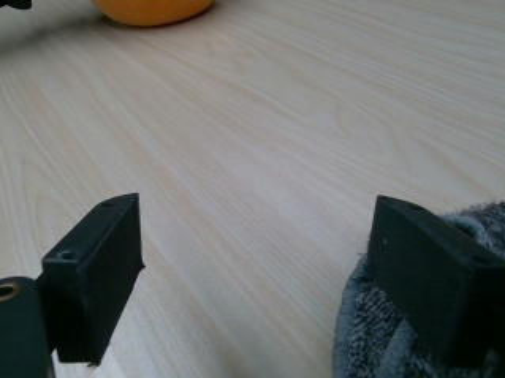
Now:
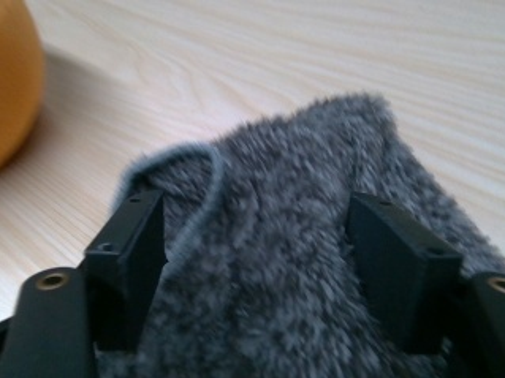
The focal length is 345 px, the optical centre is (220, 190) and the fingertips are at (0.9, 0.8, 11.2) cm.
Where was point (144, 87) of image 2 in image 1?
[343, 136]
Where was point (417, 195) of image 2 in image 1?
out of view
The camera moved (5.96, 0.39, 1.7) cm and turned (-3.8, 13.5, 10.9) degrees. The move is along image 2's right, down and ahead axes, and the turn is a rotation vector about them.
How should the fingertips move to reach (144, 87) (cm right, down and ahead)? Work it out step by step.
Match in image 1: (343, 136)
Lens distortion: small
Corrected for the turn = (343, 136) rotated by (3.8, -13.5, -10.9) degrees = (245, 102)
Shift in x = 245 - 144 = 101 px
Pixels from centre = 245 - 220 = 25 px
Depth = (focal length * move right - pixels from centre * move ahead) / shift = (345 * 5.96 - 25 * 1.7) / 101 = (2056.2 - 42.5) / 101 = 2013.7 / 101 = 19.9 cm
Right of the camera = (x - centre x) * depth / focal length = (144 - 220) * 19.9 / 345 = -4.4 cm
Down from the camera = (y - centre y) * depth / focal length = (87 - 190) * 19.9 / 345 = -5.9 cm
Offset = (right, down, depth) - fingertips = (-4.4, -5.9, 19.9) - (0.9, 0.8, 11.2) = (-5.3, -6.7, 8.7) cm
If I closed now, would that point be between the fingertips? no
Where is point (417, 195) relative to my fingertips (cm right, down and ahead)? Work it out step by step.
Match in image 1: out of view, so can't triangulate
Depth by eye ≈ 11.0 cm
Right of the camera = (x - centre x) * depth / focal length = (417 - 220) * 11.0 / 345 = 6.3 cm
Down from the camera = (y - centre y) * depth / focal length = (195 - 190) * 11.0 / 345 = 0.2 cm
Offset = (right, down, depth) - fingertips = (6.3, 0.2, 11.0) - (0.9, 0.8, 11.2) = (5.4, -0.6, -0.2) cm
If I closed now, would that point be between the fingertips? no
